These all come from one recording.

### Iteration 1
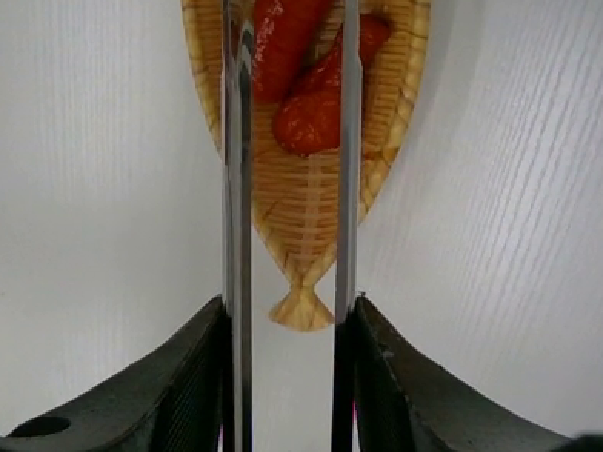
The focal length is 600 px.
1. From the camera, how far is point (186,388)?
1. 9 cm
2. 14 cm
1. 9 cm
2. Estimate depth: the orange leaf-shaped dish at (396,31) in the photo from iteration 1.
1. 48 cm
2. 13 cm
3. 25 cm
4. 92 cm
3. 25 cm
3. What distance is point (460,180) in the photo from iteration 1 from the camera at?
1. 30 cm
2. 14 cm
1. 30 cm

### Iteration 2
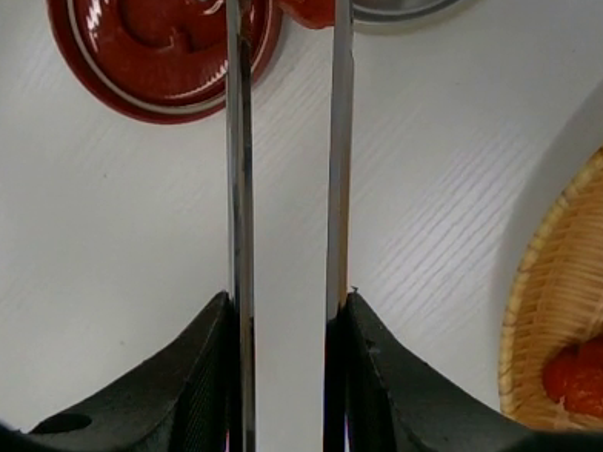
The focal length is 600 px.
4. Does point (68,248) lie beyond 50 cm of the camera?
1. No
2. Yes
1. No
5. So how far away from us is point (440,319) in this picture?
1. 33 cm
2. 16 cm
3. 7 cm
1. 33 cm

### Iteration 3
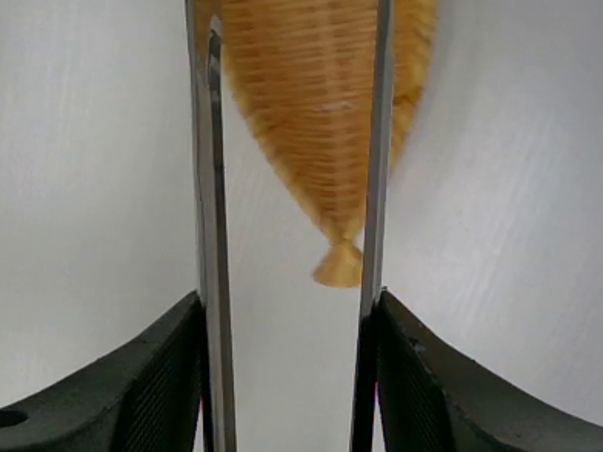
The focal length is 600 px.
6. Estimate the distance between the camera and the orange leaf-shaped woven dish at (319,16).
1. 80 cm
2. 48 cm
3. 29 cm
3. 29 cm

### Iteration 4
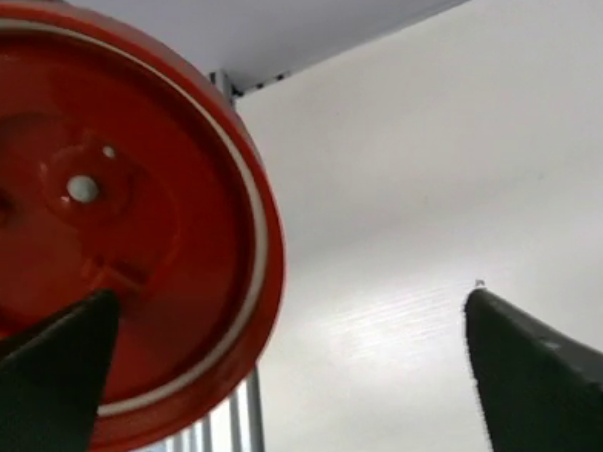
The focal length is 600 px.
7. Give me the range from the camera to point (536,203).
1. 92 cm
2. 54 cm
2. 54 cm

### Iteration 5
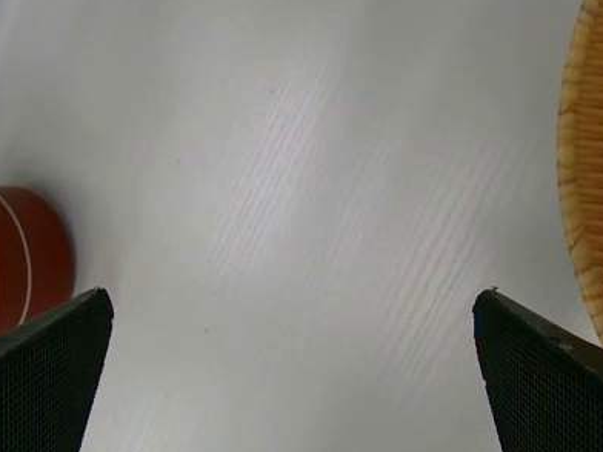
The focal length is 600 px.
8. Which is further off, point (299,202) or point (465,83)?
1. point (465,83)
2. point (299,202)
2. point (299,202)

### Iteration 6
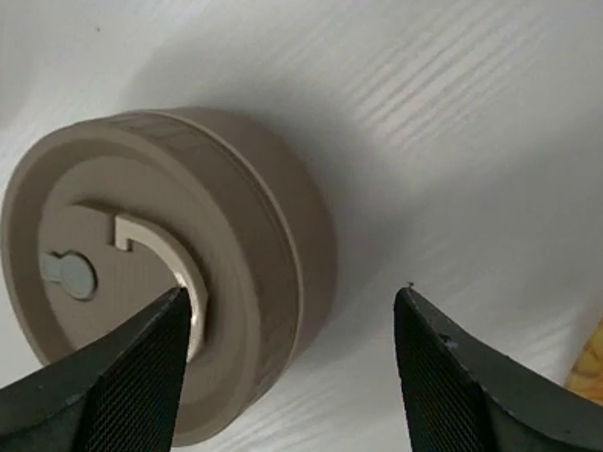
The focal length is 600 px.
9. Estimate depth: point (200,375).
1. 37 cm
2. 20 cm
2. 20 cm
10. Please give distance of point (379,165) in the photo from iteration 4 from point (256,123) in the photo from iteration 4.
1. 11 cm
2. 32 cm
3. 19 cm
3. 19 cm
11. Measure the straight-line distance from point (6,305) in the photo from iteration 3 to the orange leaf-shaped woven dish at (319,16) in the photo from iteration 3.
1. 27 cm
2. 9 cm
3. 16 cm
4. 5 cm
1. 27 cm
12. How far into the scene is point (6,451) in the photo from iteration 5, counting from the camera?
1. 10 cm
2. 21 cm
1. 10 cm
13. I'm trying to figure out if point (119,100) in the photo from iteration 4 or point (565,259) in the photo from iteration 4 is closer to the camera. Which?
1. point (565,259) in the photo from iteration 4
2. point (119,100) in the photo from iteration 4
2. point (119,100) in the photo from iteration 4
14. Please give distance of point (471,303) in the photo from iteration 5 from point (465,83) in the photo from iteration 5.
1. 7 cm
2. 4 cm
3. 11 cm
3. 11 cm
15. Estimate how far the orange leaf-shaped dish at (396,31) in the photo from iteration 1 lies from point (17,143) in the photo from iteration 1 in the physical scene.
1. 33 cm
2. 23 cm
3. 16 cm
2. 23 cm
